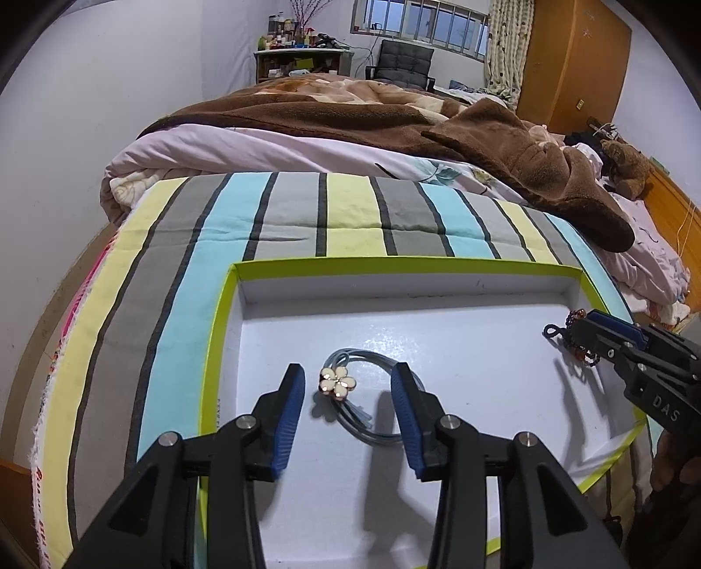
> Assuming the axes x right, y down, z forward, what is the location of the flower charm in centimeters relative to the camera?
(-0.5, 3.6, 11.6)
